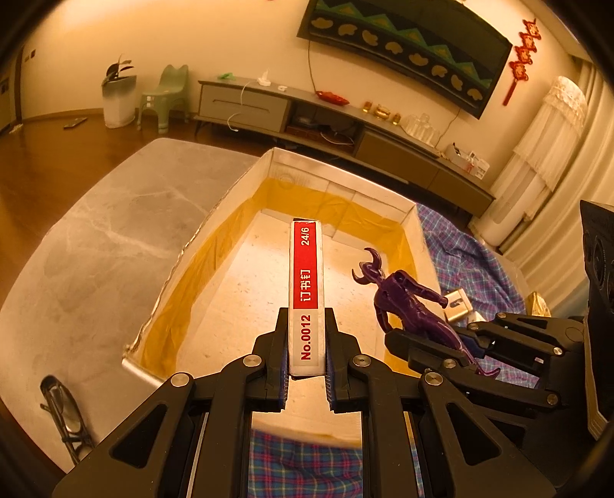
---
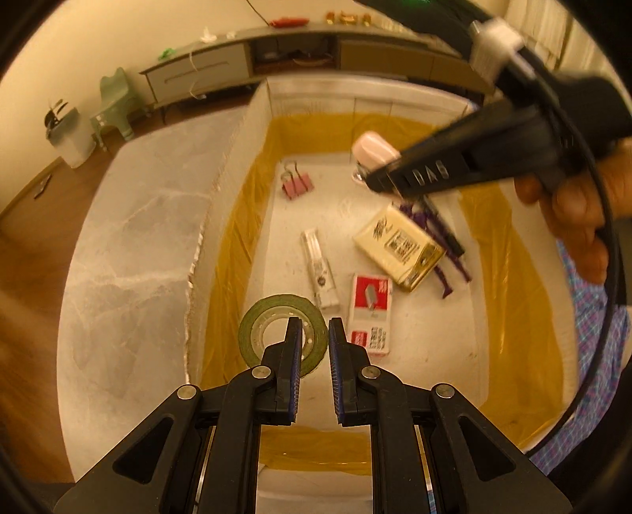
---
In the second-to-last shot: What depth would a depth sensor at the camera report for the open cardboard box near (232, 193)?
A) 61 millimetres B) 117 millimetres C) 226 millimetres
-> C) 226 millimetres
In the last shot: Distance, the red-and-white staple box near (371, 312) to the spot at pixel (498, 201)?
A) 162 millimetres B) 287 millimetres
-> A) 162 millimetres
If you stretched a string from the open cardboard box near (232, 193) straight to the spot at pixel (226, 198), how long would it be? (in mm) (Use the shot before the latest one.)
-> 13 millimetres
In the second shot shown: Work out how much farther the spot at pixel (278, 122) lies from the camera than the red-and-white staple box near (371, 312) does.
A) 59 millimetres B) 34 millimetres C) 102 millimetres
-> B) 34 millimetres
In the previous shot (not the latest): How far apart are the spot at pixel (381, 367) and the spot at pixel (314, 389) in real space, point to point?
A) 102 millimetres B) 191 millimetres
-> B) 191 millimetres
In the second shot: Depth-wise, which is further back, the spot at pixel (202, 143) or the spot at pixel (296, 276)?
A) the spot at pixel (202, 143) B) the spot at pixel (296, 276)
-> A) the spot at pixel (202, 143)
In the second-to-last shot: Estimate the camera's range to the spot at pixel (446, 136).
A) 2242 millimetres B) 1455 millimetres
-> B) 1455 millimetres
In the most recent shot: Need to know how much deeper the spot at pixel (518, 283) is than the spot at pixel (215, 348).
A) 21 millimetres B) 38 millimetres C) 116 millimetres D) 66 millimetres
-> A) 21 millimetres
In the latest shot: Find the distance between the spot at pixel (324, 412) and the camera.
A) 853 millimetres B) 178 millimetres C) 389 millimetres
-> B) 178 millimetres
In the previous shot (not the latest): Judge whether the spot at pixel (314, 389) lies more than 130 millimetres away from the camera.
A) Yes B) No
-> A) Yes
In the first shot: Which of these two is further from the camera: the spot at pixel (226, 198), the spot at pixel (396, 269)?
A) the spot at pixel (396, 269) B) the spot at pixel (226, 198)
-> A) the spot at pixel (396, 269)
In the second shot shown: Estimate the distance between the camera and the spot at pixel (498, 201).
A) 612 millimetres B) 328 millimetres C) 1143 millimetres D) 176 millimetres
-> D) 176 millimetres
